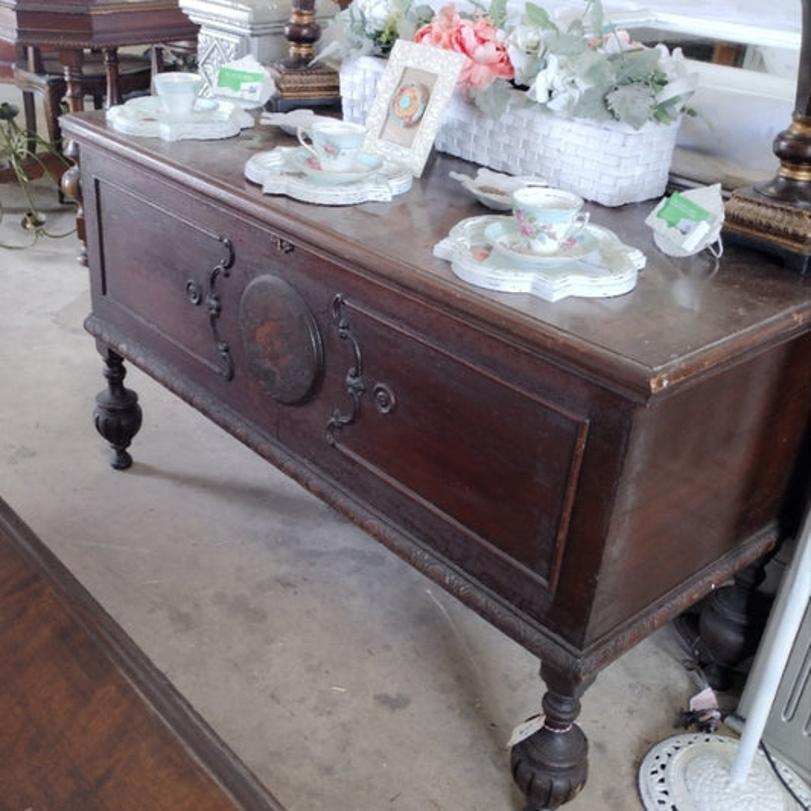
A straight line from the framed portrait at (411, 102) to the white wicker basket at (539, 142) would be 0.21 m long.
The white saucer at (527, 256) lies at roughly 1.90 m from the camera.
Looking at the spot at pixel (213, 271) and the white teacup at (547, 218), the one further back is the spot at pixel (213, 271).
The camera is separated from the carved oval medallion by 2.17 m.
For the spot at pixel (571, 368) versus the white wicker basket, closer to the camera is the spot at pixel (571, 368).
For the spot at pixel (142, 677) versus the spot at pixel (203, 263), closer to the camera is the spot at pixel (142, 677).
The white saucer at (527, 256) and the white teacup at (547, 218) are 0.06 m apart.
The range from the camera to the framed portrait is 2.25 m.
